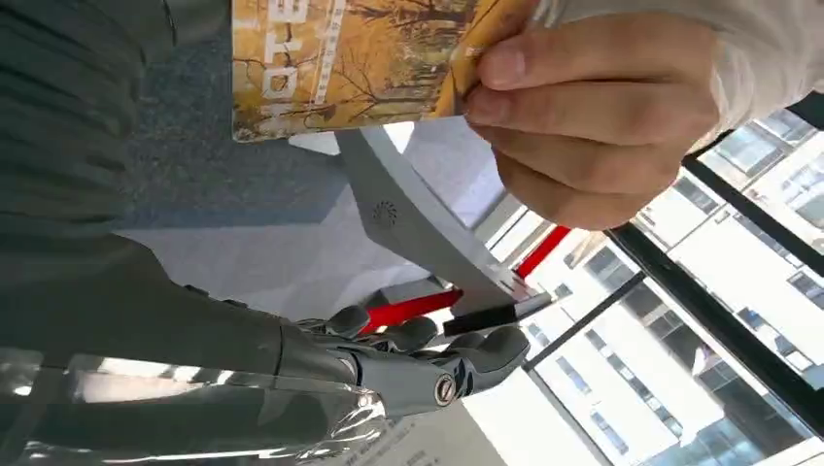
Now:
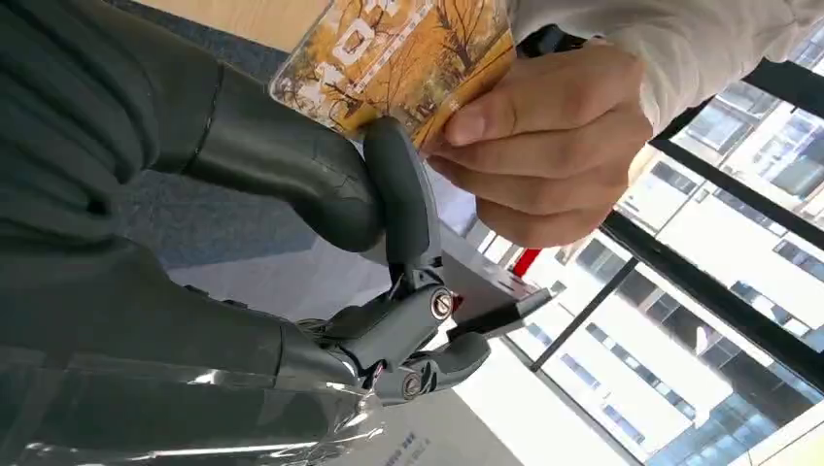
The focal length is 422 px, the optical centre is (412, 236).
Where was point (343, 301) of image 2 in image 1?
[347, 278]
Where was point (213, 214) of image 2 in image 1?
[228, 178]
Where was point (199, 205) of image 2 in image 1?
[216, 168]
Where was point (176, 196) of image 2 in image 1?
[194, 157]
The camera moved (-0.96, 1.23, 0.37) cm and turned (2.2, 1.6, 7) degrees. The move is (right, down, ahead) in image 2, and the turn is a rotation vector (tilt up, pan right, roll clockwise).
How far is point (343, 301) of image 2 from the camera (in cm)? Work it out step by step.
Same point in image 1: (347, 278)
Lens distortion: small
Corrected for the turn = (347, 278) rotated by (-2.2, -1.6, -7) degrees = (341, 303)
Shift in x = 341 - 343 = -2 px, too small to triangulate
Depth by eye ≈ 294.7 cm
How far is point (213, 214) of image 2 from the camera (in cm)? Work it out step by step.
Same point in image 1: (228, 178)
Lens distortion: small
Corrected for the turn = (228, 178) rotated by (-2.2, -1.6, -7) degrees = (210, 217)
Shift in x = 210 - 213 = -3 px, too small to triangulate
Depth by eye ≈ 157.7 cm
